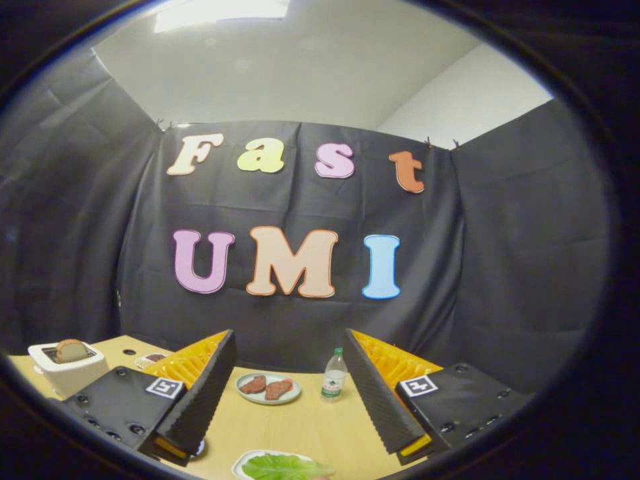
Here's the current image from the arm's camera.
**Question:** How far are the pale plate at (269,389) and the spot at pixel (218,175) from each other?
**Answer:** The distance separating the pale plate at (269,389) and the spot at pixel (218,175) is roughly 1022 mm.

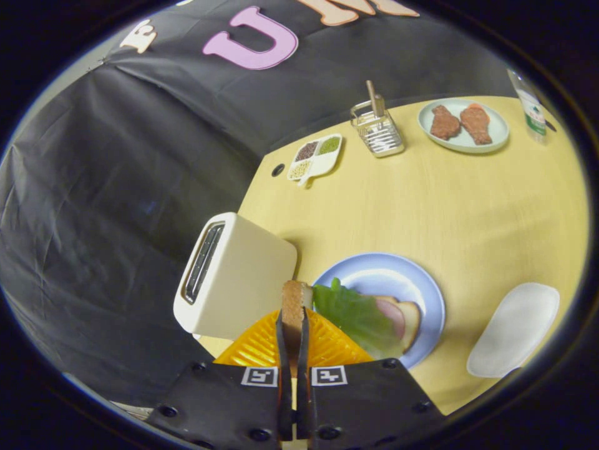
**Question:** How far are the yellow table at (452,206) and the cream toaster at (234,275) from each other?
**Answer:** The distance separating the yellow table at (452,206) and the cream toaster at (234,275) is roughly 335 mm.

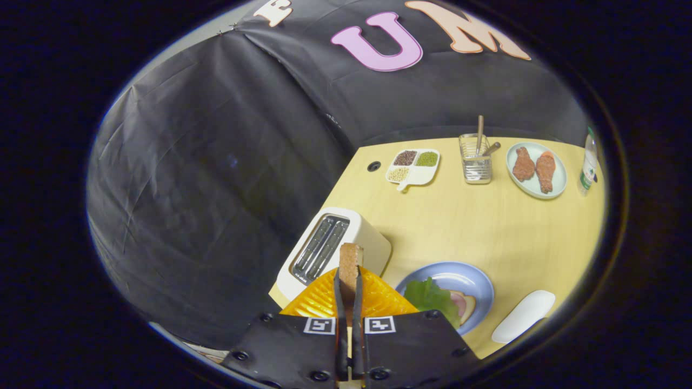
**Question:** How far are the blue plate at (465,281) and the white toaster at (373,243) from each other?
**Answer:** The distance separating the blue plate at (465,281) and the white toaster at (373,243) is roughly 198 mm.

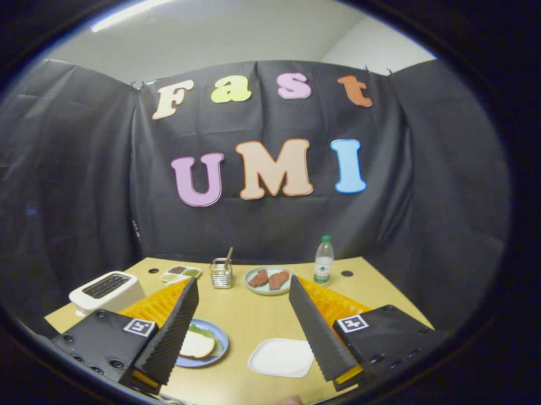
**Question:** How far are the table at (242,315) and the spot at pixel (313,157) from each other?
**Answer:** The distance separating the table at (242,315) and the spot at pixel (313,157) is roughly 789 mm.

